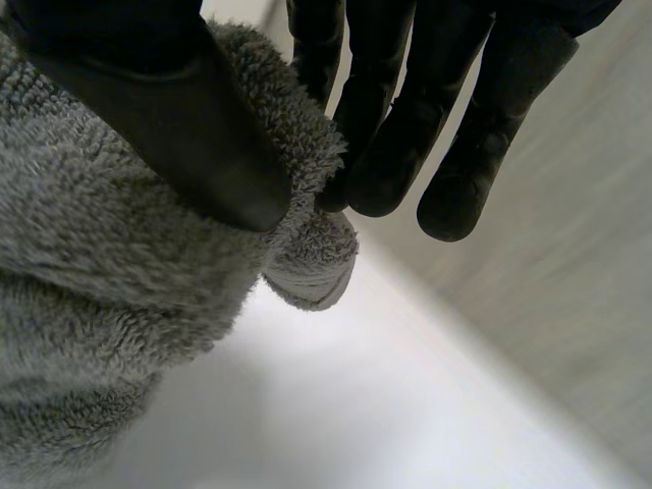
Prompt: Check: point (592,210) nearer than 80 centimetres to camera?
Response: Yep

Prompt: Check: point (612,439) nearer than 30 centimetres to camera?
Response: Nope

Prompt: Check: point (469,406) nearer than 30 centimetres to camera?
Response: Nope

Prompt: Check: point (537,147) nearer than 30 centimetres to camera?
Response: Nope

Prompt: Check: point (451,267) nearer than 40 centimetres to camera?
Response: Nope

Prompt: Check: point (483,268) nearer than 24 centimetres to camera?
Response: Nope

